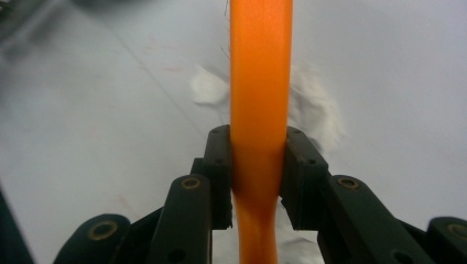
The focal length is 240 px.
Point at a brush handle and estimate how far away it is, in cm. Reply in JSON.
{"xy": [260, 83], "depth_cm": 8.4}
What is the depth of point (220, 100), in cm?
20.4
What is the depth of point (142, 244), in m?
0.06
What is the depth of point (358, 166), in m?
0.17
